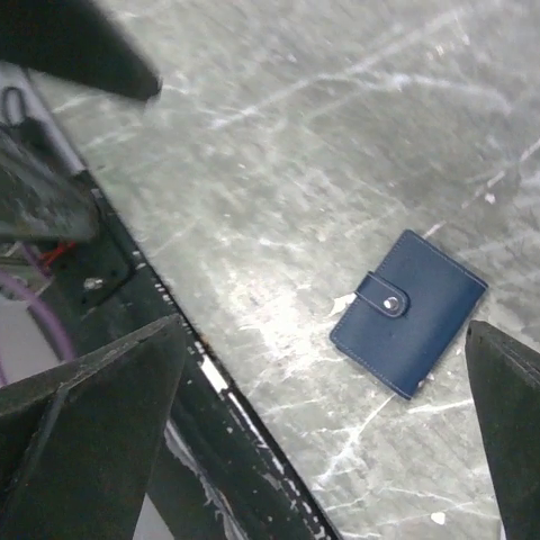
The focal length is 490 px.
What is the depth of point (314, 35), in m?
0.415
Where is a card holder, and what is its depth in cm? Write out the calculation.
Pixel: (420, 295)
Endpoints: (366, 368), (446, 255)
Apparent size = sqrt((446 - 366)^2 + (368 - 255)^2) = 138 px
Physical size ≈ 10.4 cm
Depth = focal length * physical size / apparent size = 490 * 10.4 / 138 = 36.9 cm
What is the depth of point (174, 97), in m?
0.446
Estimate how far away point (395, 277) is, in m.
0.371
